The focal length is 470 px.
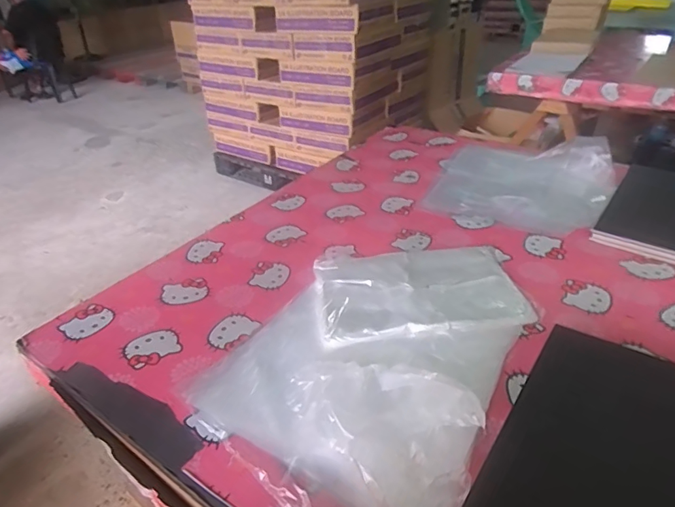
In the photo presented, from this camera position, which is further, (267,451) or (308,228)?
(308,228)

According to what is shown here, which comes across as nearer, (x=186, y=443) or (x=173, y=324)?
(x=186, y=443)

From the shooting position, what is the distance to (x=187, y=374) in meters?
0.66

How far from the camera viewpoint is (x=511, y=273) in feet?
2.81

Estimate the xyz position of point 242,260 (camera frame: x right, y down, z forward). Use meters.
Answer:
(-0.189, 0.013, 0.921)

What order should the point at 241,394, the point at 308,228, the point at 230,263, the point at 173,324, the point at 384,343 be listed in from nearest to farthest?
the point at 241,394 → the point at 384,343 → the point at 173,324 → the point at 230,263 → the point at 308,228

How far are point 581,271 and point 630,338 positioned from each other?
17.2 cm

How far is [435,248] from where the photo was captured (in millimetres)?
942

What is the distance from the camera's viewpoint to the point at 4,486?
1.43 meters

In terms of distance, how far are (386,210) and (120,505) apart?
4.035 feet

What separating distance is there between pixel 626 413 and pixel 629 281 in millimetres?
378

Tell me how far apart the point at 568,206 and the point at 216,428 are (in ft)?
2.90

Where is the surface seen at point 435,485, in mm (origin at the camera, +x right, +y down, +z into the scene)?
(102, 243, 493)

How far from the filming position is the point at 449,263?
2.845 ft

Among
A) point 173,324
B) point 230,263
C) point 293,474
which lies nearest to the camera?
point 293,474

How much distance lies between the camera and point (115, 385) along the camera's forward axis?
0.65 metres

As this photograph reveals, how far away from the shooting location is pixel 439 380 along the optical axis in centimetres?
53.8

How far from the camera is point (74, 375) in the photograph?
2.186 ft

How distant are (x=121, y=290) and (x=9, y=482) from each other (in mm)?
1132

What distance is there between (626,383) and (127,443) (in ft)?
1.98

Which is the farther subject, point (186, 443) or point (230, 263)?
point (230, 263)

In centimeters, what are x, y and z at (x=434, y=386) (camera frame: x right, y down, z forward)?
(11.0, 15.2, 53.9)

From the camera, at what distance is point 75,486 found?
56.89 inches
